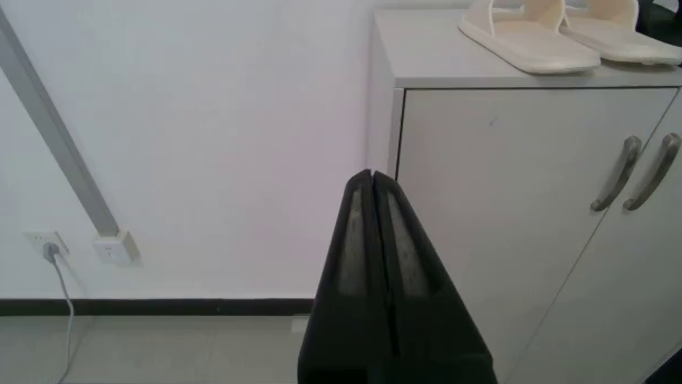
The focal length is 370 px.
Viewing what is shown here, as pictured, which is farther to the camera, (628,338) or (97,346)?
(97,346)

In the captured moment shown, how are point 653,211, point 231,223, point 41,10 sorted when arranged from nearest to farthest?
point 653,211
point 41,10
point 231,223

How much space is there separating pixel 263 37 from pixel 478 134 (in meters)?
0.333

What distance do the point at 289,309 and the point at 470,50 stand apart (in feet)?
2.215

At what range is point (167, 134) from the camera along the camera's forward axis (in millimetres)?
577

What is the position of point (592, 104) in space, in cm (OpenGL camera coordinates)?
(20.7, 7.2, -30.0)

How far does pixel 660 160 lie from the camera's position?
1.043 feet

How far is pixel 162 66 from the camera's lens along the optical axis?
51.8 cm

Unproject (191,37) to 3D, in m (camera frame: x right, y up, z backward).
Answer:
(-0.203, 0.209, -0.497)

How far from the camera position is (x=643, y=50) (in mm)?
279

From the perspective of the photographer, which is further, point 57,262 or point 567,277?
point 57,262

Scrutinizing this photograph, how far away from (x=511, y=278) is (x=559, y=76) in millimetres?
239

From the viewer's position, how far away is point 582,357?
1.749 feet

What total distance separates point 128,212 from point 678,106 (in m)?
0.764

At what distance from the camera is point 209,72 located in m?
0.523

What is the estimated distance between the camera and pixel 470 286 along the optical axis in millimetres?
431

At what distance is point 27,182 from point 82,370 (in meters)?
0.400

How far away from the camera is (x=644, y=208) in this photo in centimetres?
36.3

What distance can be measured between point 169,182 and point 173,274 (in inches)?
9.20

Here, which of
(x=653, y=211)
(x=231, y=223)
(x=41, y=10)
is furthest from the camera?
(x=231, y=223)

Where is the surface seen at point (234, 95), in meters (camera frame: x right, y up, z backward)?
(-0.157, 0.143, -0.543)

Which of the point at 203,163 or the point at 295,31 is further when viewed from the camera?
the point at 203,163

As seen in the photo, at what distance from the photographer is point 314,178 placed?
622 millimetres
